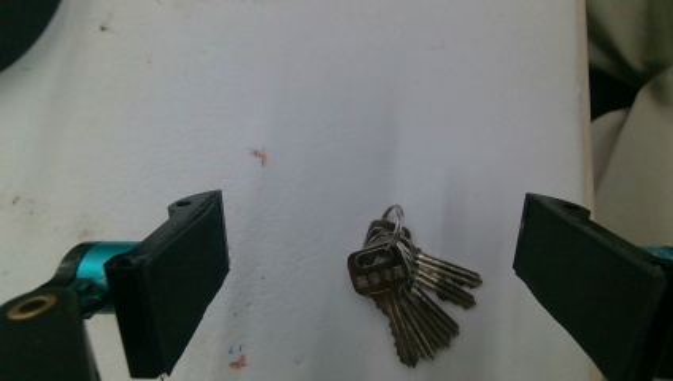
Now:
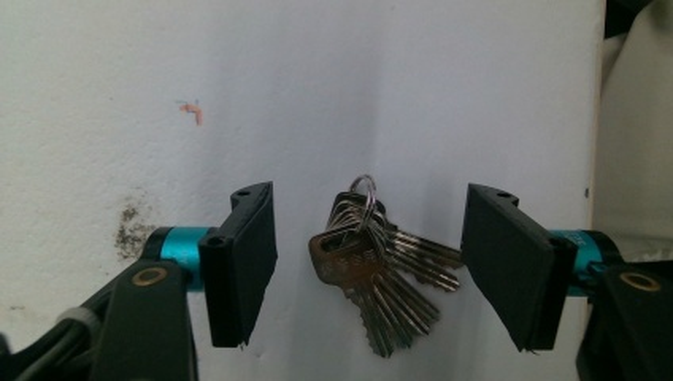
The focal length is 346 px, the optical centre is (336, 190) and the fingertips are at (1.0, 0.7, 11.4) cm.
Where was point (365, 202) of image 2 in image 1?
[394, 226]
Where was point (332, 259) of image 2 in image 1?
[367, 273]
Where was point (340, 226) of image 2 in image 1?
[374, 245]
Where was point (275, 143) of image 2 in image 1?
[323, 181]
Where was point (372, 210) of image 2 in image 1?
[399, 233]
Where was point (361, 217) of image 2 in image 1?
[390, 238]
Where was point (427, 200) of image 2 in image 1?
[446, 229]
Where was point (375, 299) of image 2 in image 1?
[402, 311]
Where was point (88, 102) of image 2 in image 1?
[181, 148]
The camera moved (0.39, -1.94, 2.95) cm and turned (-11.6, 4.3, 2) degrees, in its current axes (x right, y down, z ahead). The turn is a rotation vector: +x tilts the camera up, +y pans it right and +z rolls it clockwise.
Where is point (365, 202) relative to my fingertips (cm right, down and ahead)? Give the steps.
Same point in image 1: (394, 226)
Lens distortion: small
Without the rotation = (394, 226) rotated by (11.6, -4.3, -2) degrees = (367, 154)
Parallax in y = 154 - 202 = -48 px
Pixels from centre = 154 - 190 = -36 px
Depth = (focal length * move down - pixels from centre * move ahead) / parallax = (346 * (-1.94) - (-36) * 2.95) / (-48) = (-671.24 - (-106.2)) / (-48) = -565.04 / (-48) = 11.8 cm
Right of the camera = (x - centre x) * depth / focal length = (365 - 336) * 11.8 / 346 = 1.0 cm
Down from the camera = (y - centre y) * depth / focal length = (202 - 190) * 11.8 / 346 = 0.4 cm
From the fingertips = (right, down, depth) - fingertips = (1.0, 0.4, 11.8) - (1.0, 0.7, 11.4) = (0.0, -0.3, 0.4) cm
Between the fingers? maybe
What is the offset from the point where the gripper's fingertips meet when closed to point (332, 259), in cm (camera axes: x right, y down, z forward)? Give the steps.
Same point in image 1: (367, 273)
Lens distortion: small
Without the rotation = (367, 273) rotated by (11.6, -4.3, -2) degrees = (342, 201)
Parallax in y = 201 - 259 = -58 px
Pixels from centre = 201 - 190 = 11 px
Depth = (focal length * move down - pixels from centre * move ahead) / parallax = (346 * (-1.94) - 11 * 2.95) / (-58) = (-671.24 - 32.45) / (-58) = -703.69 / (-58) = 12.1 cm
Right of the camera = (x - centre x) * depth / focal length = (332 - 336) * 12.1 / 346 = -0.1 cm
Down from the camera = (y - centre y) * depth / focal length = (259 - 190) * 12.1 / 346 = 2.4 cm
From the fingertips = (right, down, depth) - fingertips = (-0.1, 2.4, 12.1) - (1.0, 0.7, 11.4) = (-1.1, 1.7, 0.7) cm
Between the fingers? no
